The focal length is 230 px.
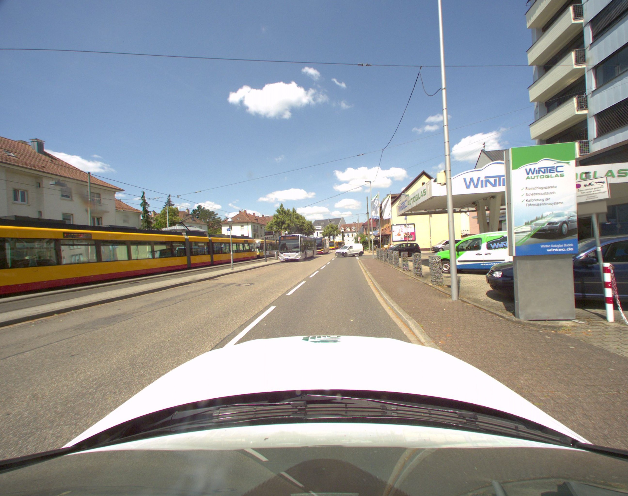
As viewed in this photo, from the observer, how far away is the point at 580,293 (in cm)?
464

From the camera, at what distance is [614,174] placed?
390 inches

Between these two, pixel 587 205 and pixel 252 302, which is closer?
pixel 252 302

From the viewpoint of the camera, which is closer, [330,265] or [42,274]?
[42,274]

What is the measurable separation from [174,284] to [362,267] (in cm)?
1142

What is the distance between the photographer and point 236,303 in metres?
6.49

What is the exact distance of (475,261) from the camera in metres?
10.1

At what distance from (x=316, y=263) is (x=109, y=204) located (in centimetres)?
2910

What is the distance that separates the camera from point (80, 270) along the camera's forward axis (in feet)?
39.5

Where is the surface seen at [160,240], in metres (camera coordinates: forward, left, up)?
(17.28, 11.64, 0.43)

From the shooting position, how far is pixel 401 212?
17.1m

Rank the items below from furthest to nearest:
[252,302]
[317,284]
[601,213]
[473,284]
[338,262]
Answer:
1. [338,262]
2. [601,213]
3. [317,284]
4. [473,284]
5. [252,302]

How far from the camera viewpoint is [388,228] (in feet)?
135

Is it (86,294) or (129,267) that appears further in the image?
(129,267)

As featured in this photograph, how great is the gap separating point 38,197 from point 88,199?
4.94 meters

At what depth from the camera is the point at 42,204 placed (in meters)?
24.0

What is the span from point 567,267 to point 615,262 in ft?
2.22

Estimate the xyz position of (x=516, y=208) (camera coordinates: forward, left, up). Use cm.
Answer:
(419, -354, 66)

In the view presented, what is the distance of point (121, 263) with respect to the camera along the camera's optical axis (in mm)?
14262

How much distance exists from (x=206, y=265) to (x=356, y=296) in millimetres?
20584

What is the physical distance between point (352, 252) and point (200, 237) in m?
19.0

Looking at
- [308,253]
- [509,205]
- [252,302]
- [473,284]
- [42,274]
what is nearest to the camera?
[509,205]

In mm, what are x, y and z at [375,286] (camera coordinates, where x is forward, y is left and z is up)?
(8714, -2108, -1459)
